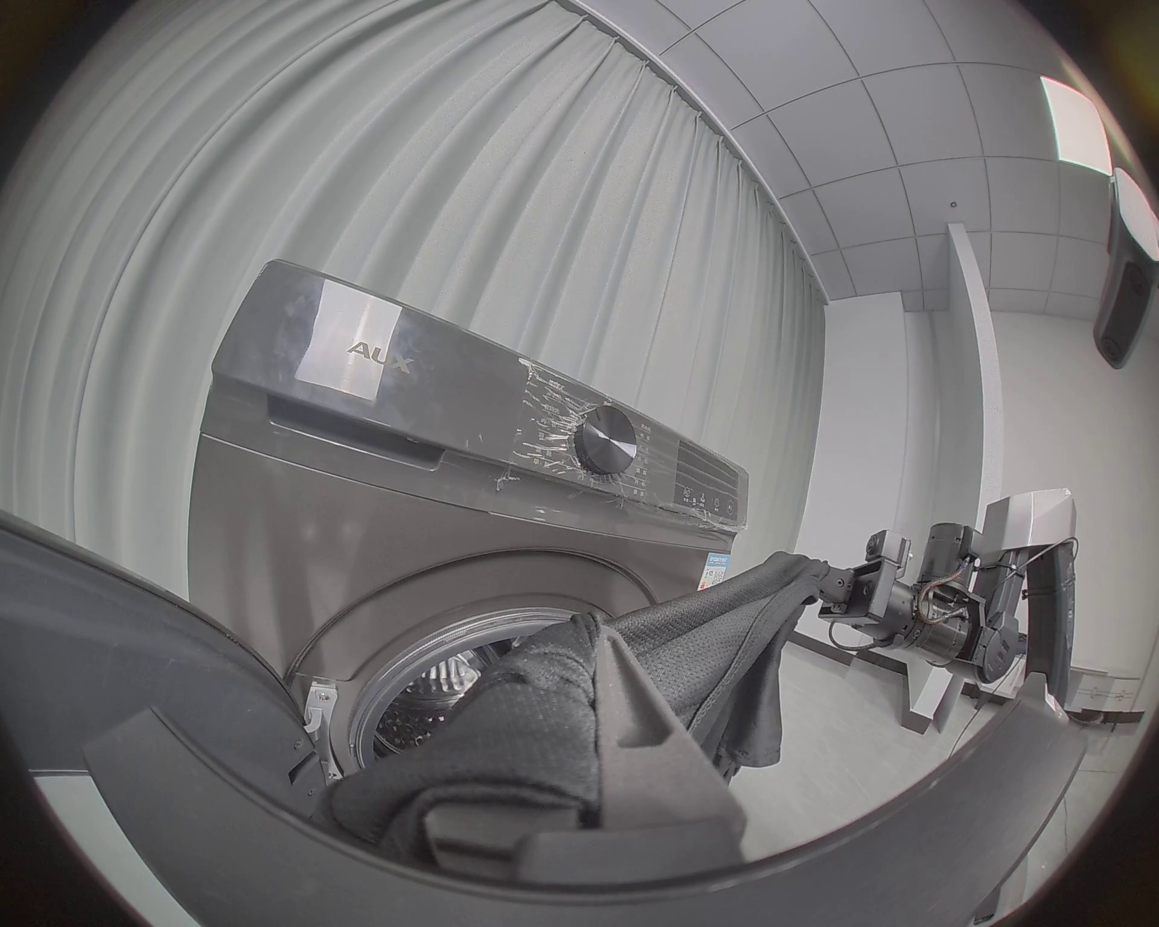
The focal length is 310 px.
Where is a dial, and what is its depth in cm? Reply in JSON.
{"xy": [605, 436], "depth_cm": 26.5}
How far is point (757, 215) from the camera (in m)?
1.48
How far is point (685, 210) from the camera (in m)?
1.10
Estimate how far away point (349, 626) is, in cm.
18.8
